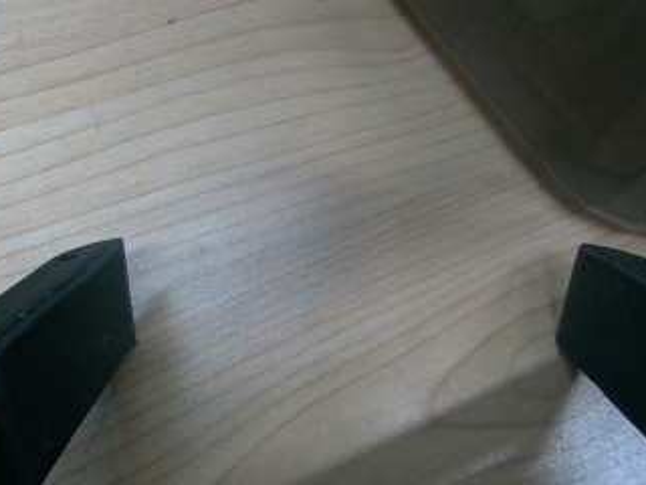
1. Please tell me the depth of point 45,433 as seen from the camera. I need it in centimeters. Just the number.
6
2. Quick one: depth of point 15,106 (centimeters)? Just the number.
12
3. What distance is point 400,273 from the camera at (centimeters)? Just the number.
10
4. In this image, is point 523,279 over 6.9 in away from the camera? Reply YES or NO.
NO
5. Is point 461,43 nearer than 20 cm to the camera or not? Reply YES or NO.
YES
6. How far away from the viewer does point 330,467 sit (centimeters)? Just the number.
9
